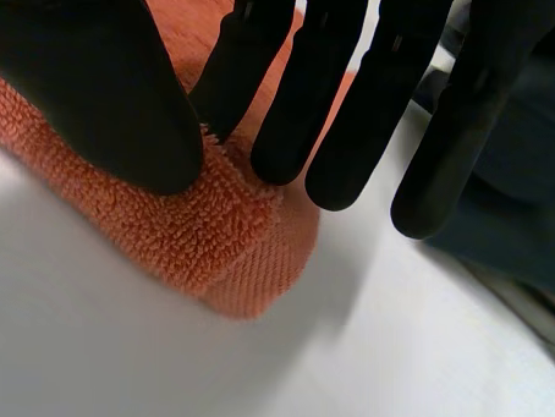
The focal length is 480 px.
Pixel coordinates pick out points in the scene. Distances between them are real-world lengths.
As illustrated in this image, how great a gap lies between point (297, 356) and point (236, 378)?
0.023 metres

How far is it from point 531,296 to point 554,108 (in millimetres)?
95

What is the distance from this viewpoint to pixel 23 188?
123 mm

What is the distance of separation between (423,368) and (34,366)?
125mm

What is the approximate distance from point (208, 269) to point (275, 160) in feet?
0.109

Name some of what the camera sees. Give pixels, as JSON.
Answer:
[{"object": "towel", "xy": [234, 241]}]

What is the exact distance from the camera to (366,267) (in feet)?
0.608

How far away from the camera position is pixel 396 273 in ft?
0.640

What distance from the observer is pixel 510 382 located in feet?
0.629

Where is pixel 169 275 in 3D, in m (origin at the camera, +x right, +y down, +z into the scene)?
(-0.028, 0.018, 0.125)

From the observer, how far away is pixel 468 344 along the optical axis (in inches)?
7.56

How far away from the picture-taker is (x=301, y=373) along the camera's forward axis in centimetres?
13.6

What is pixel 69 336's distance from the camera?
0.106m

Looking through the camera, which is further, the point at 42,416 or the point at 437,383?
the point at 437,383

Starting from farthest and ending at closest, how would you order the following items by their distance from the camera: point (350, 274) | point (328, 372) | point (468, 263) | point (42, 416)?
1. point (468, 263)
2. point (350, 274)
3. point (328, 372)
4. point (42, 416)

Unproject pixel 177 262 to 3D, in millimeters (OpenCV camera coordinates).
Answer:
(-26, 14, 125)

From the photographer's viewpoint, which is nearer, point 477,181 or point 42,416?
point 42,416

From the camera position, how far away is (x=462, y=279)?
220 mm
